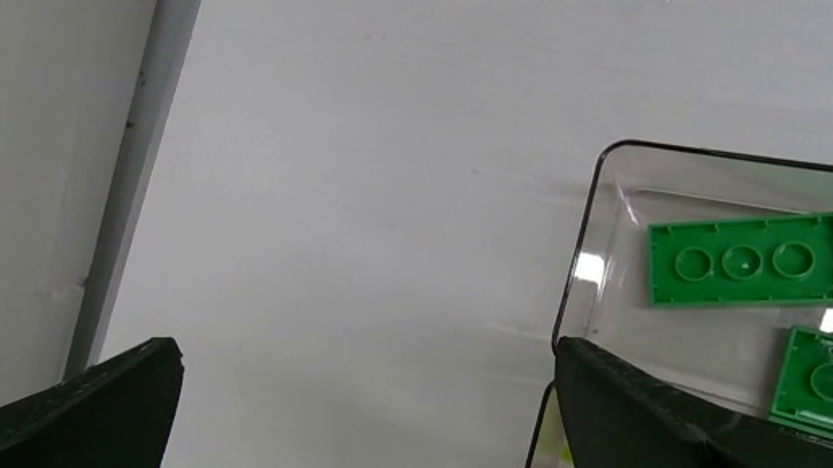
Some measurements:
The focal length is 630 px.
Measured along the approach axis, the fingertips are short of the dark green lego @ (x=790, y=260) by 6 cm.
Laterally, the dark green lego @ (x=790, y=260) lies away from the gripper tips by 15 cm right.
